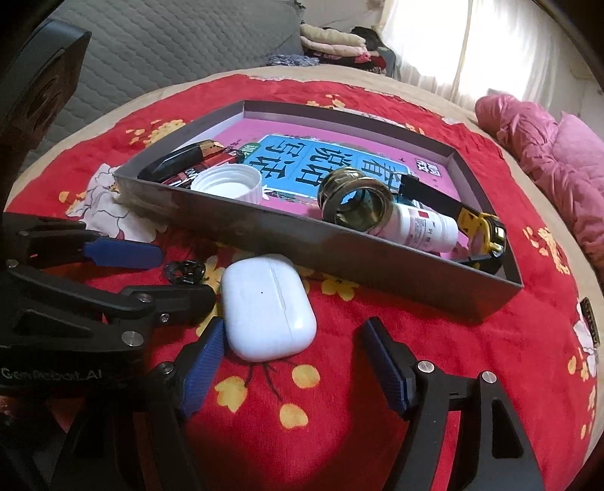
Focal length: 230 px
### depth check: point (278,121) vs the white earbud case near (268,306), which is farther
point (278,121)

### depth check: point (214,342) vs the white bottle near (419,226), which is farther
white bottle near (419,226)

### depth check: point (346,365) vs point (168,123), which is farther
point (168,123)

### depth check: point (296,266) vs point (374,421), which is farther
point (296,266)

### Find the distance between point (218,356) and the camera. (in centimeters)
9.3

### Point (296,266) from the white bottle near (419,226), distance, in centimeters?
7.7

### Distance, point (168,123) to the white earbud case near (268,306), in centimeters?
33.3

